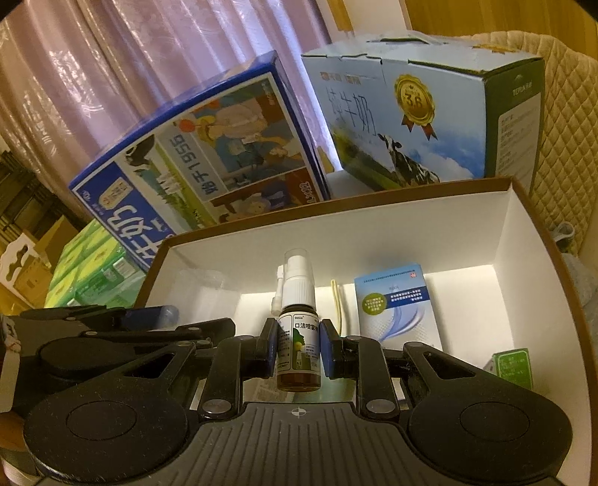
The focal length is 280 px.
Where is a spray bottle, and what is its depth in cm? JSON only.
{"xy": [298, 370], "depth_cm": 11.9}
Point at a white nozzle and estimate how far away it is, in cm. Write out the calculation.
Pixel: (298, 289)
Opposite edges: (284, 278), (313, 279)
Apparent size = √((313 - 284)² + (279 - 278)²) = 29 px
True size ≈ 1.6 cm
Distance = focal length · true size / apparent size = 280 · 1.6 / 29 = 15.4 cm
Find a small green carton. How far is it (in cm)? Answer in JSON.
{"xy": [511, 366], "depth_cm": 14.1}
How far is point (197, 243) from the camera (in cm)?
27.2
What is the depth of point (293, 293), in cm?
14.6
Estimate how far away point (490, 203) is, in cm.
18.6
